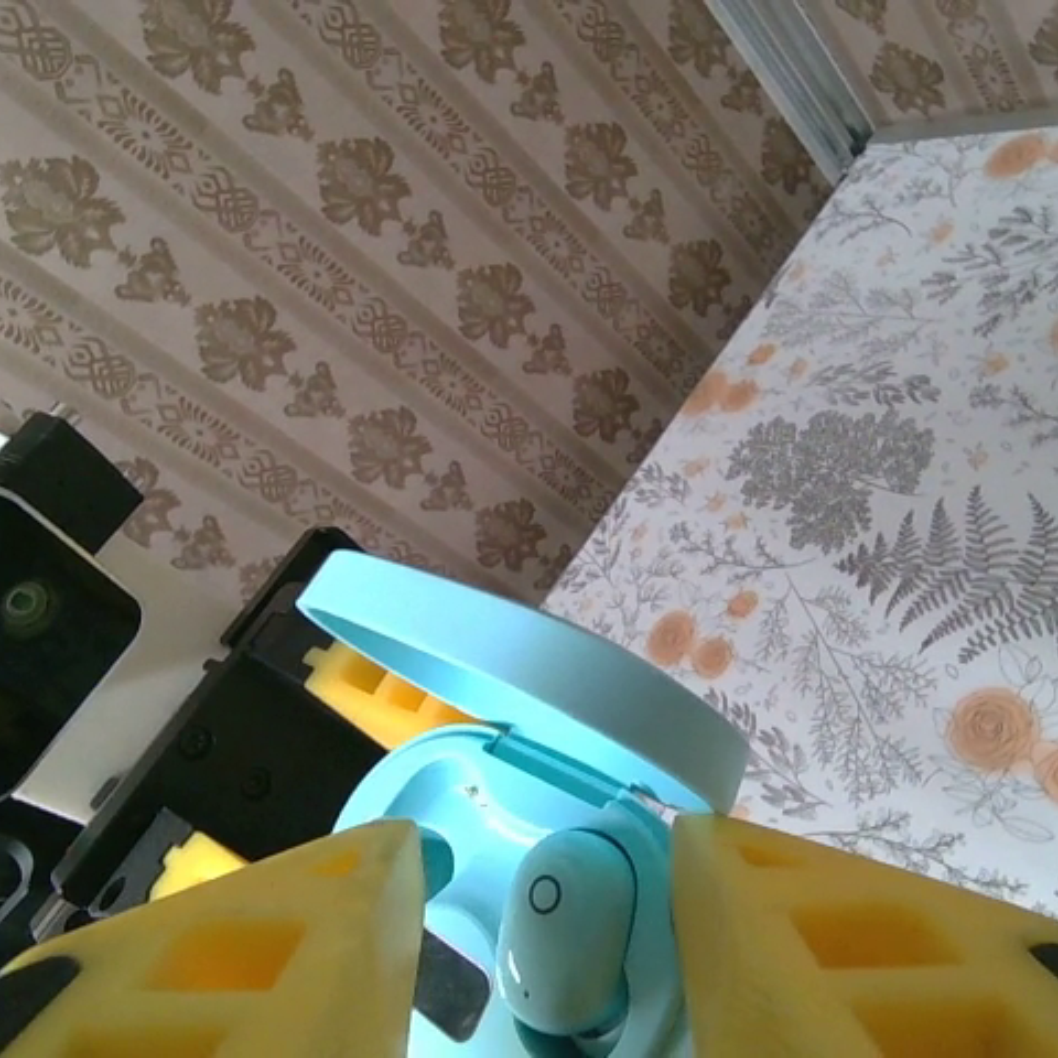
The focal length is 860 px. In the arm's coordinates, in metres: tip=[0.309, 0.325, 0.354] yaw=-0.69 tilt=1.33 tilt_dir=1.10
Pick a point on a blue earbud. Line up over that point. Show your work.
Blue earbud: pixel (569, 909)
Spot straight below the gripper: (570, 866)
Offset right in the picture ≈ -0.001 m
Offset up in the picture ≈ -0.005 m
Picture right, in the arm's axes = (cos(yaw), sin(yaw)) = (cos(-0.69), sin(-0.69)) = (0.771, -0.637)
Picture up, in the arm's axes = (-sin(yaw), cos(yaw)) = (0.637, 0.771)
Move = offset right * picture right + offset up * picture up = -0.001 * (0.771, -0.637) + (-0.005) * (0.637, 0.771) = (-0.004, -0.003) m
Goal = tip + move = (0.309, 0.325) + (-0.004, -0.003) = (0.305, 0.322) m
Length of the move = sqrt((-0.004)^2 + (-0.003)^2) = 0.005 m
Lined up before the move (within 0.02 m)? 0.005 < 0.02, so yes
